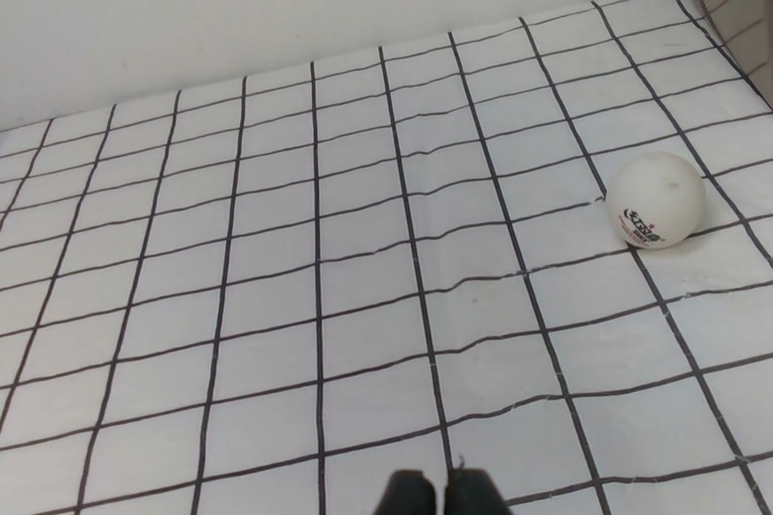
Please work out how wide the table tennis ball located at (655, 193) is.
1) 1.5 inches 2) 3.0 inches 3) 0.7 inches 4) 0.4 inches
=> 1
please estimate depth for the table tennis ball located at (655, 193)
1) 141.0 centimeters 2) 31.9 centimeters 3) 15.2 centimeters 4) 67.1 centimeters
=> 2
